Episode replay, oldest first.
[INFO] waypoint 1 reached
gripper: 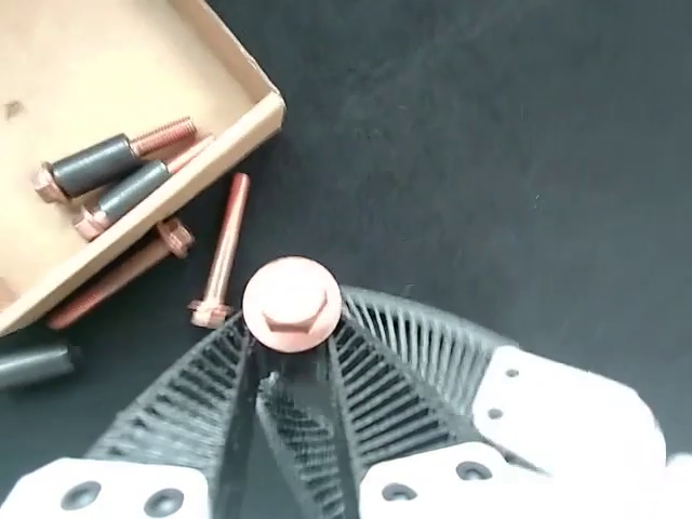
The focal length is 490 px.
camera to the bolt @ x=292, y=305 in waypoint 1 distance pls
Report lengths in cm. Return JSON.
{"answer_cm": 11.1}
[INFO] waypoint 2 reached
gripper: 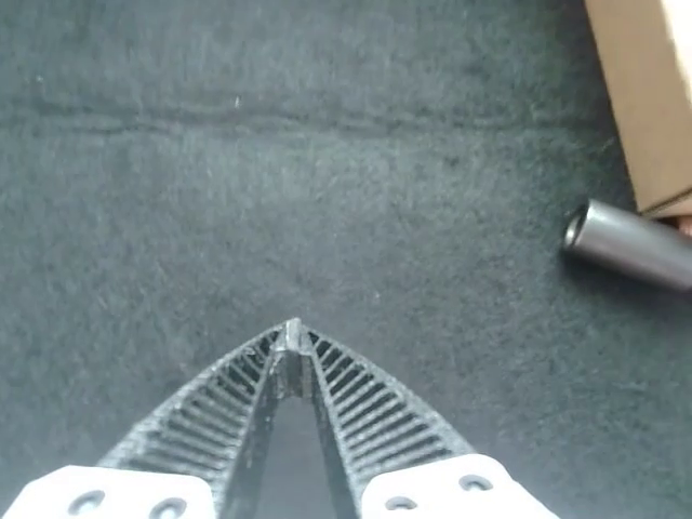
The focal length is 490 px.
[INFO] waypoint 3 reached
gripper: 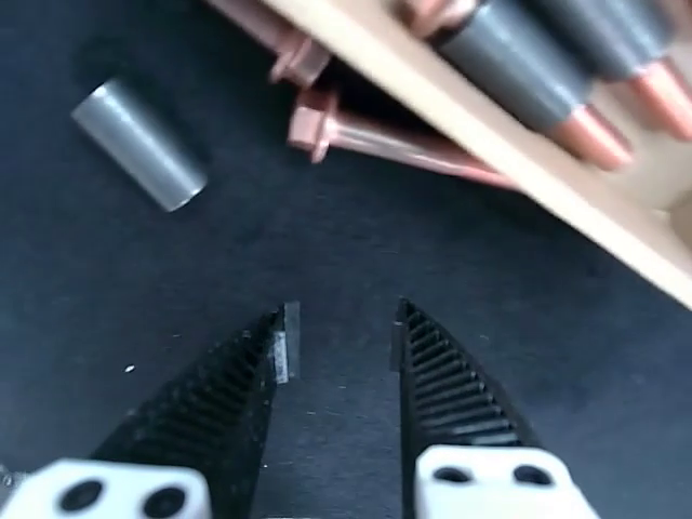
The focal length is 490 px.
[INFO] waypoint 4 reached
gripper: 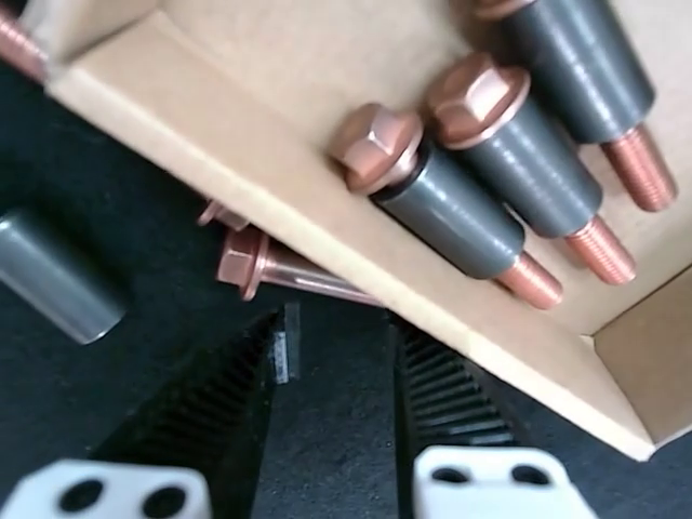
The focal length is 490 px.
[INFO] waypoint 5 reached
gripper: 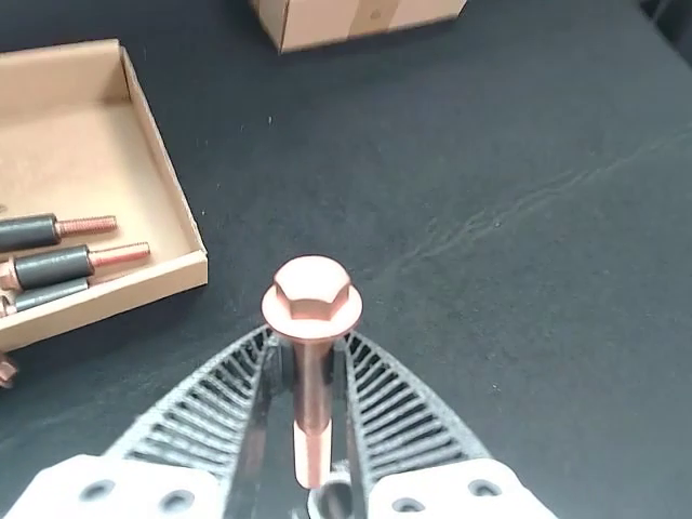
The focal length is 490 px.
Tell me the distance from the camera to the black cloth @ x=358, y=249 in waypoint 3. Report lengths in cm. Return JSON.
{"answer_cm": 15.1}
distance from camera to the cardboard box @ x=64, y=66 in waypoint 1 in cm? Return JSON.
{"answer_cm": 21.3}
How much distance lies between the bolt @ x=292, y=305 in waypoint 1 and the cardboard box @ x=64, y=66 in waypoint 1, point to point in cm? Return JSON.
{"answer_cm": 17.4}
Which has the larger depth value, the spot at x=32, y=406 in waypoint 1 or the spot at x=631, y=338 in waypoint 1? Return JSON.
{"answer": "spot at x=631, y=338 in waypoint 1"}
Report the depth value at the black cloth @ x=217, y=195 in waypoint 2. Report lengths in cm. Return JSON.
{"answer_cm": 14.7}
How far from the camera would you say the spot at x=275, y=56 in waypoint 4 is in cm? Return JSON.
{"answer_cm": 10.9}
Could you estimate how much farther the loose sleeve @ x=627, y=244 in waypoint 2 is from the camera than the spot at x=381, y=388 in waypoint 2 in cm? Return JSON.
{"answer_cm": 3.0}
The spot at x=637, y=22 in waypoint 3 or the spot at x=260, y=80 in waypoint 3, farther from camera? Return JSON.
{"answer": "spot at x=260, y=80 in waypoint 3"}
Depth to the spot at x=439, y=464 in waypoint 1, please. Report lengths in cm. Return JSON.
{"answer_cm": 7.6}
